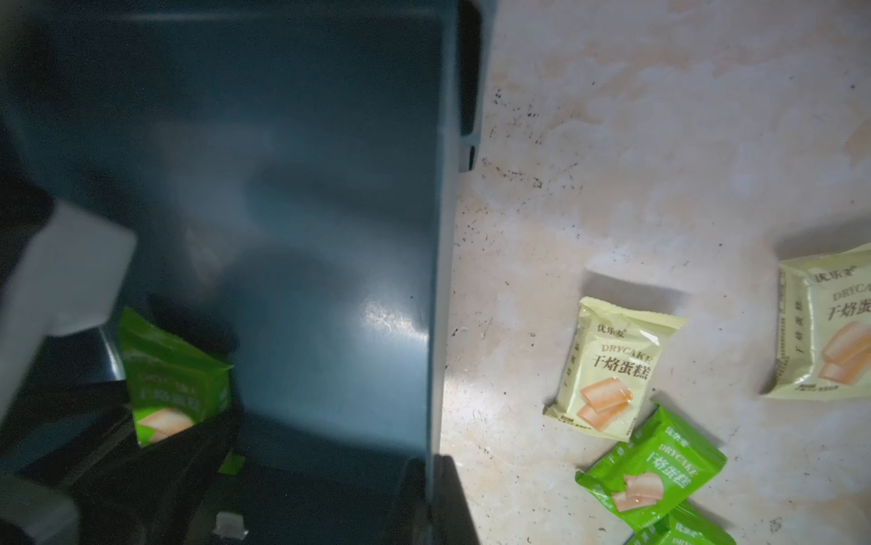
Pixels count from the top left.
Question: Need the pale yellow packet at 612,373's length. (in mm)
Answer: 79 millimetres.

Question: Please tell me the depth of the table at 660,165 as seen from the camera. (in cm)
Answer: 16.5 centimetres.

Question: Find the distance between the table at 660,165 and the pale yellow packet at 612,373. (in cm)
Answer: 11.1 centimetres.

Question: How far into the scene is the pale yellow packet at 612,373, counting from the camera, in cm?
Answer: 17.9 centimetres.

